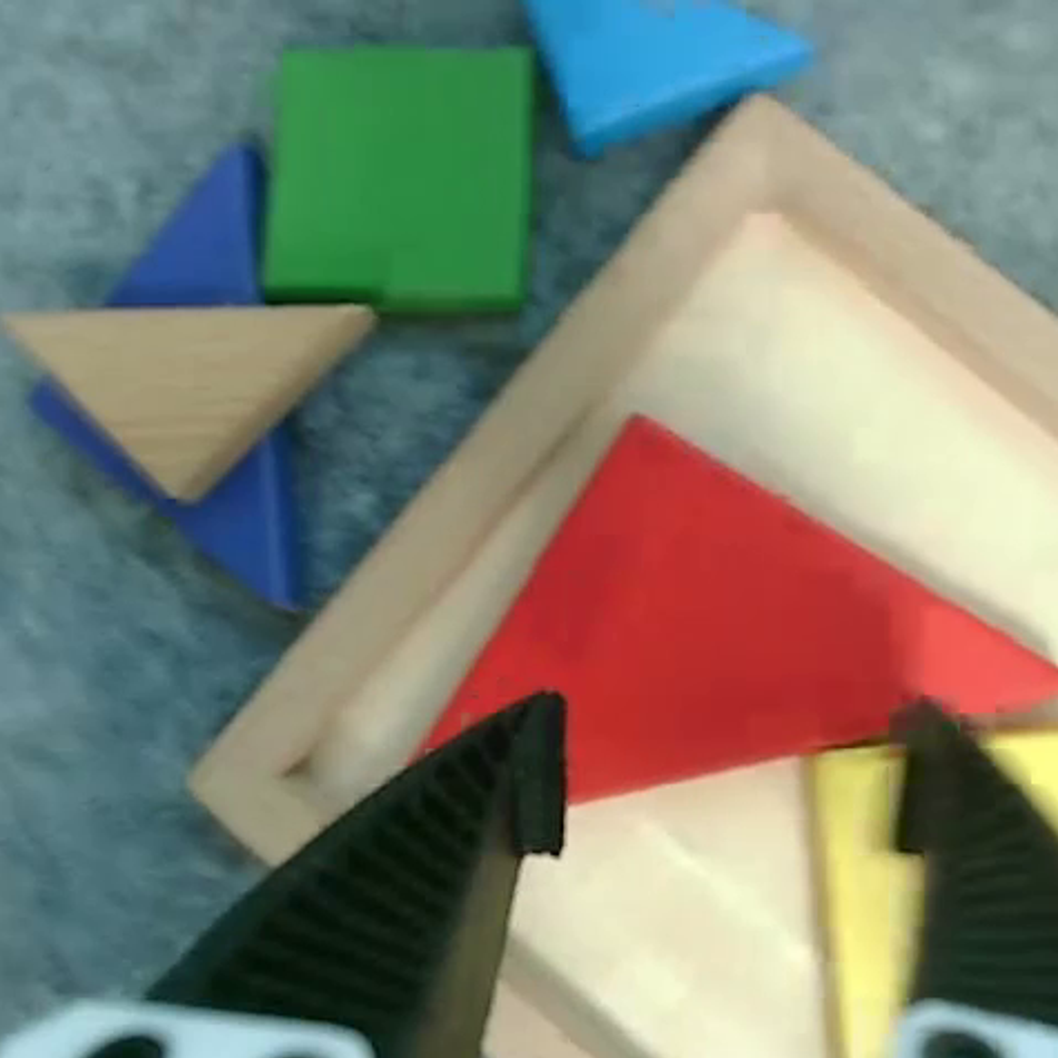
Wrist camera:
> Where along the depth axis is the square wooden tray, counting from the camera? Roughly is fine. Say it as you would aloud.
six inches
> Can you tell whether the green square is broader than 3 inches? True or false?
false
> Estimate the real-world distance between the large red triangle at column 716, row 633 and the light blue triangle at column 635, row 65. Roughly is fine. Say it as you would aloud.
three inches
> What's the straight distance from the green square at column 397, row 201 over to the square wooden tray at column 785, row 312? Roughly is fine. Say it as you would aloud.
two inches
